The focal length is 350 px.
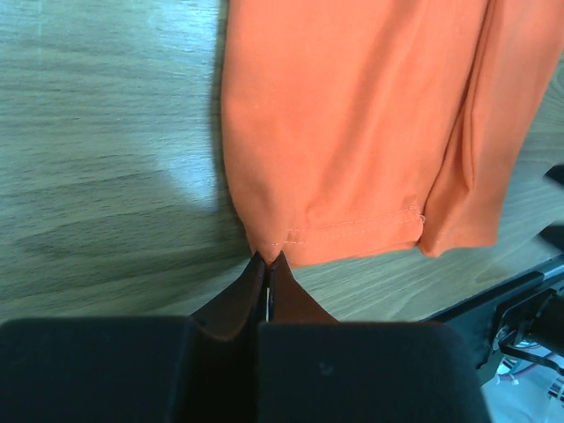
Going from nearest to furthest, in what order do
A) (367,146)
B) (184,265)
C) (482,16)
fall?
(184,265), (367,146), (482,16)

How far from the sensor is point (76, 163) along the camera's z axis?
10.5cm

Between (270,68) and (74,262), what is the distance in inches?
3.74

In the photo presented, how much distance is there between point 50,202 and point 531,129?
0.314 meters

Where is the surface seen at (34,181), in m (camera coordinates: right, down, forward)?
(-0.073, -0.010, 0.100)

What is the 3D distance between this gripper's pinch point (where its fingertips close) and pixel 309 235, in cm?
2.1

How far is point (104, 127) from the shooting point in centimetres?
10.6

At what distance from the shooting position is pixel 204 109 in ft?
0.398

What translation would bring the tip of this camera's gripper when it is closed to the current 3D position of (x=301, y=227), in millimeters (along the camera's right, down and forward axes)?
(14, -13, 4)

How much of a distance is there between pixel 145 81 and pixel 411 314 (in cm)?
23.4

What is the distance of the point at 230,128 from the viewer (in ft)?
0.404

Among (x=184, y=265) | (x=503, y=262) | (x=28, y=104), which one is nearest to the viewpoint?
(x=28, y=104)

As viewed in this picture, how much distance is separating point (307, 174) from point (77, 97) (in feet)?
0.284

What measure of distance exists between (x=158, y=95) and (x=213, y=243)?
0.196 ft

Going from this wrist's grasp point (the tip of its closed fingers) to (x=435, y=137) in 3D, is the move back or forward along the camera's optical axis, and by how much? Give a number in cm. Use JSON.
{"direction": "forward", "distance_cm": 4.0}

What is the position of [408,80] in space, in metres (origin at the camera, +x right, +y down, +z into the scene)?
(0.059, -0.064, 0.163)

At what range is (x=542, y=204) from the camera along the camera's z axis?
327 millimetres

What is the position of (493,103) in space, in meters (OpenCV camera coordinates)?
(0.122, -0.065, 0.199)

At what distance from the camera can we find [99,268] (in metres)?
0.119

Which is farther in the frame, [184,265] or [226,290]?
[184,265]

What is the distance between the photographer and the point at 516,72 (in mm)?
204

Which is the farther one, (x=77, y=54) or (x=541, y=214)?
(x=541, y=214)

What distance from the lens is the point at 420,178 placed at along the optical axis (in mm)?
193

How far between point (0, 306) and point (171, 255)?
0.176 feet

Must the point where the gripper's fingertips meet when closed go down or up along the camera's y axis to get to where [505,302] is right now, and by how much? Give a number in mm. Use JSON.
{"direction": "down", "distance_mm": 69}

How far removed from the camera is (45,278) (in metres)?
0.111

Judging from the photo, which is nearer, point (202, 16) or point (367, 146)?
point (202, 16)
